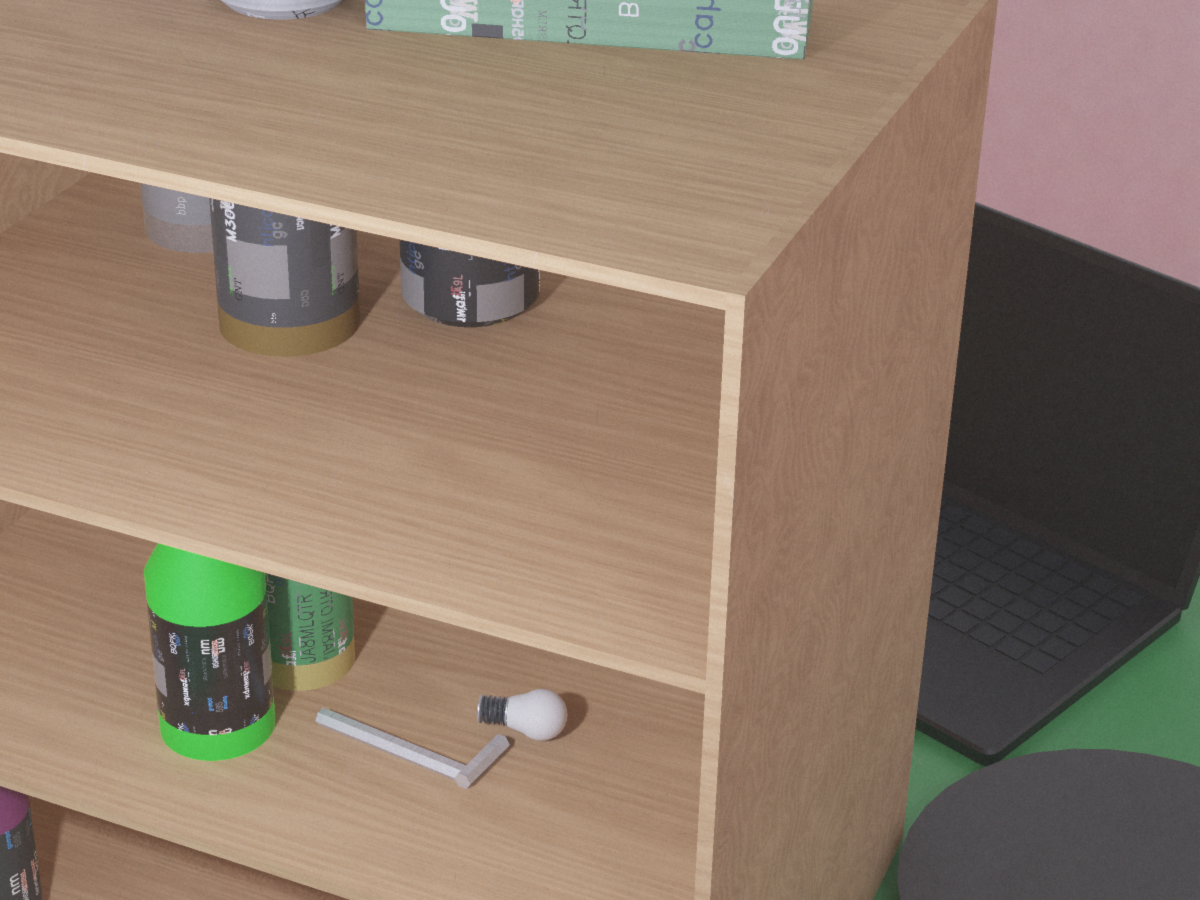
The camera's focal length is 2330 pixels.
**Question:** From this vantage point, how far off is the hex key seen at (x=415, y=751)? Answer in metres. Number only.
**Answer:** 1.06

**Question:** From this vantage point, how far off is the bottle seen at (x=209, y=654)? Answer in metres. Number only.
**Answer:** 1.03

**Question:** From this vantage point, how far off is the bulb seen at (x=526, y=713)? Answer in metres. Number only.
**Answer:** 1.07

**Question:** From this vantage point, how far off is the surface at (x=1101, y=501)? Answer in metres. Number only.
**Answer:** 1.48

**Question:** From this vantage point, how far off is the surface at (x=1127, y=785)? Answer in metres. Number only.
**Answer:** 1.30

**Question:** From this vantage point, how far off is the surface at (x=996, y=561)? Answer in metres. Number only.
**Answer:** 1.48

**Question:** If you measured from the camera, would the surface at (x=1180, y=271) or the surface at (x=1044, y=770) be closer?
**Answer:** surface at (x=1044, y=770)

